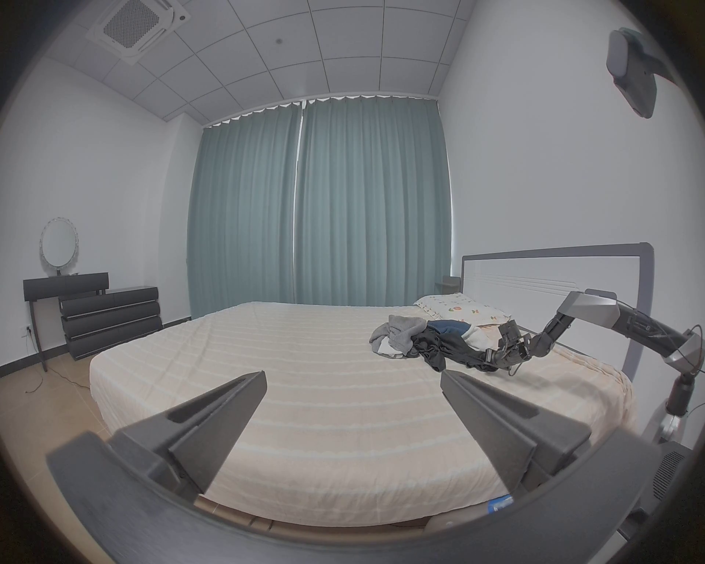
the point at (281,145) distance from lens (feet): 6.2
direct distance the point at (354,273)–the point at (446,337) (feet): 4.3
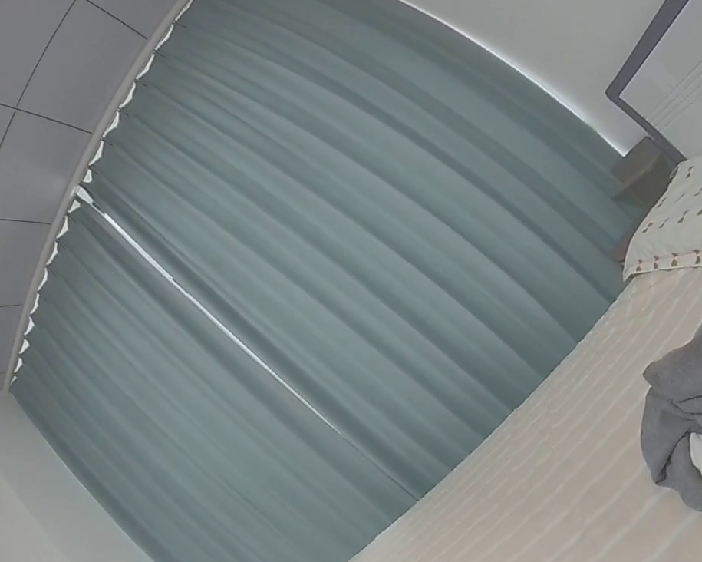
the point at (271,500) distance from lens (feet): 5.8
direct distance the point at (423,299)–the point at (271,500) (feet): 4.1
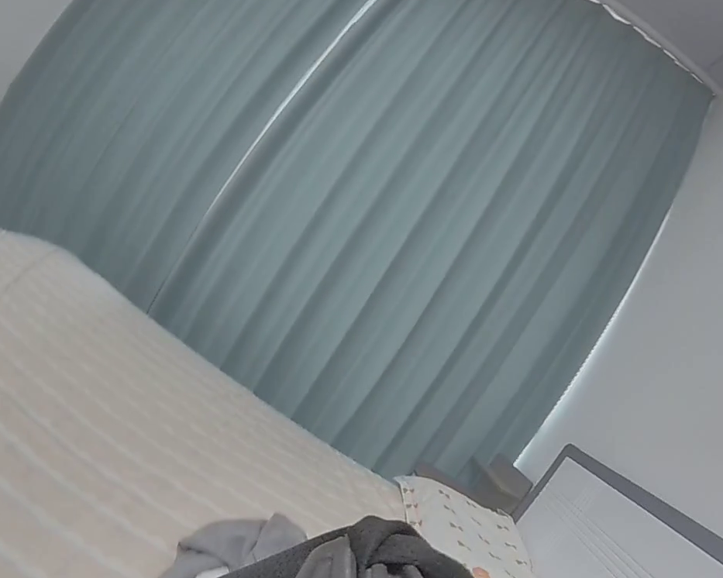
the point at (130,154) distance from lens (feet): 5.6
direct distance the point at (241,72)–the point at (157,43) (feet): 1.7
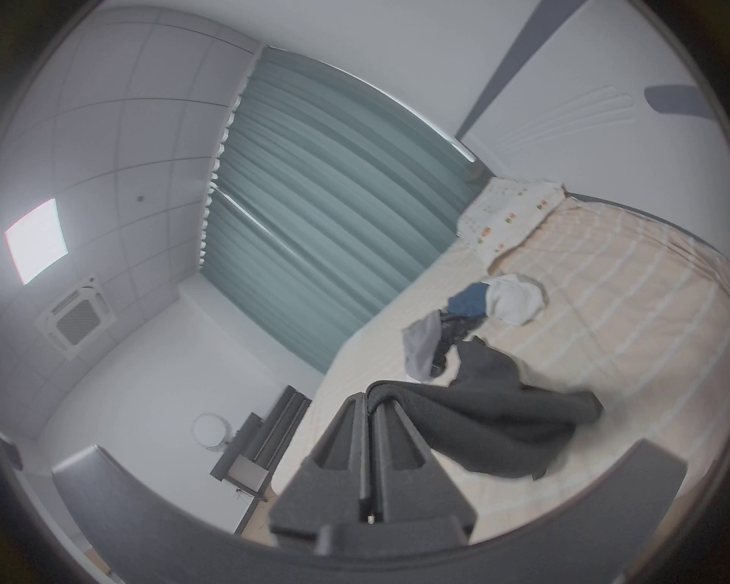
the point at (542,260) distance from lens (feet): 1.5
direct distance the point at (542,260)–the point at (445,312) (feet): 1.2
